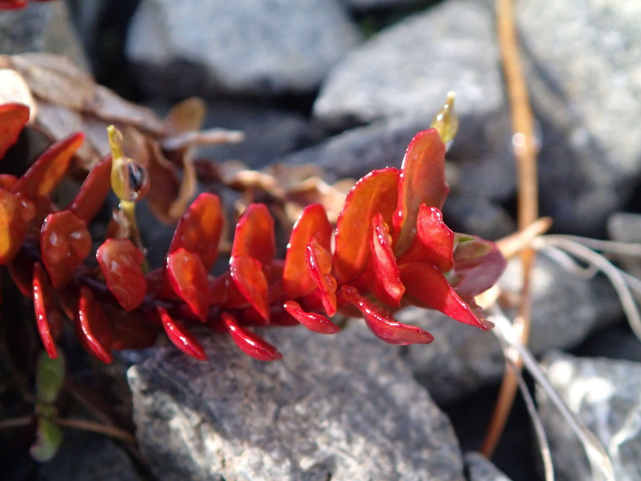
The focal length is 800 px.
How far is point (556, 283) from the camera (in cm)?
9.9
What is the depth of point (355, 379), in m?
0.072
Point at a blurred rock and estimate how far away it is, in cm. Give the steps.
Location: (483, 349)
Edge pixels: (411, 369), (611, 288)
Span in pixels = sqrt((611 - 411)^2 + (369 - 288)^2) = 216 px
Real span: about 2.6 cm
Distance = focal length * real span / span in pixels = 800 * 2.6 / 216 = 9.6 cm
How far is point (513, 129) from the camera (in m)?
0.107
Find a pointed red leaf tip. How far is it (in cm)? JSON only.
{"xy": [419, 184], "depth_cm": 5.9}
